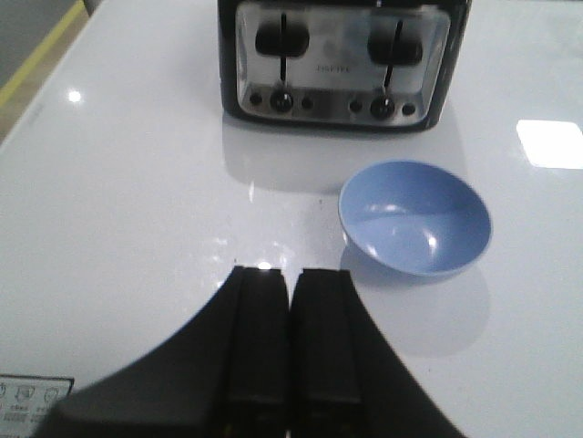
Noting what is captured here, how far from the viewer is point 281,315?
9.4cm

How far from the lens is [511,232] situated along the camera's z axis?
0.458m

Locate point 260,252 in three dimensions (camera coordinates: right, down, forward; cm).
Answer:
(-3.1, 5.2, 43.2)

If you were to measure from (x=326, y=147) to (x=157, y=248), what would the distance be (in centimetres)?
22.9

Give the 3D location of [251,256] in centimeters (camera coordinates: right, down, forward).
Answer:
(-3.9, 5.6, 42.8)

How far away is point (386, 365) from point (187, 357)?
0.113ft

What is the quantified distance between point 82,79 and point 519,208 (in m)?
0.566

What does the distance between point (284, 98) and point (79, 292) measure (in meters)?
0.290

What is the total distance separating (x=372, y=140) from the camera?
0.546 meters

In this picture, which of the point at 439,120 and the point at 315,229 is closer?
the point at 315,229

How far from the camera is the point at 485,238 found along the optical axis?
0.385m

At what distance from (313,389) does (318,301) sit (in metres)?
0.028

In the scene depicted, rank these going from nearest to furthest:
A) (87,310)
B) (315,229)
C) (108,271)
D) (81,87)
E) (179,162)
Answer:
(87,310) < (108,271) < (315,229) < (179,162) < (81,87)

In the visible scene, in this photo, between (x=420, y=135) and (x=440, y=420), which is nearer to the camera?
(x=440, y=420)

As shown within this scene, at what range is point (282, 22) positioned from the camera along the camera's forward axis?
0.449 m

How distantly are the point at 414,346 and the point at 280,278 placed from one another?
0.999ft

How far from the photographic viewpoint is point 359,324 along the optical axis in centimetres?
9.1

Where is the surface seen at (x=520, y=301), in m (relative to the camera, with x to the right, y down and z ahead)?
(0.206, 0.093, 0.406)

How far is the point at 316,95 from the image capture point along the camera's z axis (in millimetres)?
510

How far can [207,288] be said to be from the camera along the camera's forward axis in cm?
40.4

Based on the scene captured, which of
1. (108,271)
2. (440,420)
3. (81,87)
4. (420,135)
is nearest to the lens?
(440,420)

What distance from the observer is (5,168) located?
1.626 ft

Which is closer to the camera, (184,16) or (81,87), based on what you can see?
(81,87)
